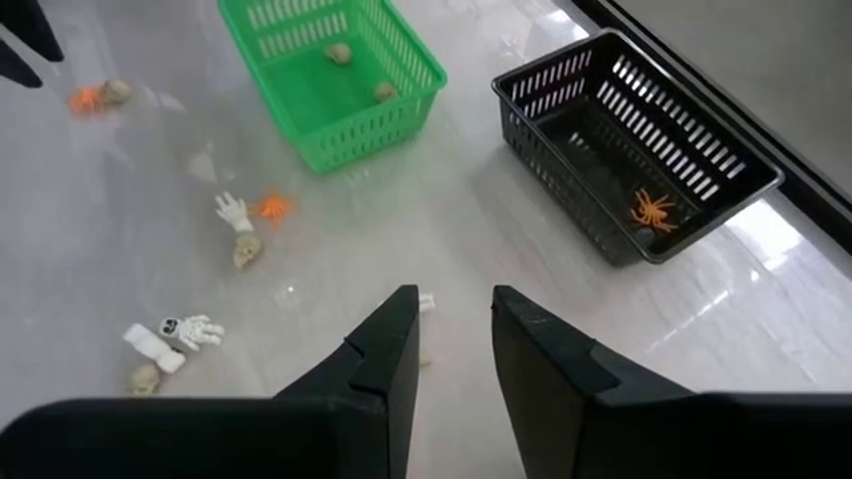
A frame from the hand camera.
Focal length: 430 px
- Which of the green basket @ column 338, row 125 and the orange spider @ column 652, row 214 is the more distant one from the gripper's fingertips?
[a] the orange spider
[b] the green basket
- [a] the orange spider
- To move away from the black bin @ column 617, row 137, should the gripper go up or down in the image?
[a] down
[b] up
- [a] down
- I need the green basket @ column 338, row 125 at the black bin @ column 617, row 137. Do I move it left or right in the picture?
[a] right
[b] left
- [a] right
